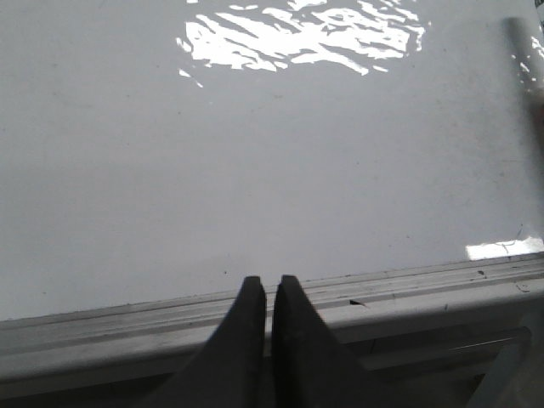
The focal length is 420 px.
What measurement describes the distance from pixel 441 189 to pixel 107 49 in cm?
15.3

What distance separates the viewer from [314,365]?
0.07 metres

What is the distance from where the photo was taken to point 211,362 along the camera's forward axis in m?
0.07

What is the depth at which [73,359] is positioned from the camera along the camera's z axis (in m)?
0.14

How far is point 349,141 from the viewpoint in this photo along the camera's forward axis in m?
0.18

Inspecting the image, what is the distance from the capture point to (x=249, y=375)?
70 mm

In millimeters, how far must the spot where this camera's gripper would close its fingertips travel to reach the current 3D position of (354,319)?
55

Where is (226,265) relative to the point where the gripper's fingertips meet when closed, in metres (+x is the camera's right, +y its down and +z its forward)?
(-0.018, -0.002, 0.047)

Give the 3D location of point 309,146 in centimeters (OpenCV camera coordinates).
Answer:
(1.6, -1.7, 17.8)

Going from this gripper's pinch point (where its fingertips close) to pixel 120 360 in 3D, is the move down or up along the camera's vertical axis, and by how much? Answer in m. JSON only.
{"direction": "down", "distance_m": 0.024}

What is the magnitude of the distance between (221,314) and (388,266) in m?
0.07

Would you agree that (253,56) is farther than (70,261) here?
Yes

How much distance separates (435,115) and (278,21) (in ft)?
0.27

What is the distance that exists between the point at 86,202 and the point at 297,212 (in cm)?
8.1

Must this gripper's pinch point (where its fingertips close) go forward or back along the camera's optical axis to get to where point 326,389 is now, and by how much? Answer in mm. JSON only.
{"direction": "back", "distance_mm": 50}

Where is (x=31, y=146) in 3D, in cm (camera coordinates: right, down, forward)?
(-9.0, -1.5, 15.7)

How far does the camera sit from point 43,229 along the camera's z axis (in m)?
0.15

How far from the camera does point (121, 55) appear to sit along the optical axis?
168mm

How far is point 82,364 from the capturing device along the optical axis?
0.451 feet

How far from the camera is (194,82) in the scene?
17.2 cm

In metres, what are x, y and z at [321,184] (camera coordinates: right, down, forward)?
(0.021, -0.001, 0.177)

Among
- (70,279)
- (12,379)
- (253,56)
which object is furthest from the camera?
(253,56)

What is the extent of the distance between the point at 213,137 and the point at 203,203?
1.08 inches

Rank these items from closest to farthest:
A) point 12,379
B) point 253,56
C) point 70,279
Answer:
point 12,379 < point 70,279 < point 253,56

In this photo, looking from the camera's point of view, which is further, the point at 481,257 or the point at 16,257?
the point at 481,257

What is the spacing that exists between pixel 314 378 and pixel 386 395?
1.1 centimetres
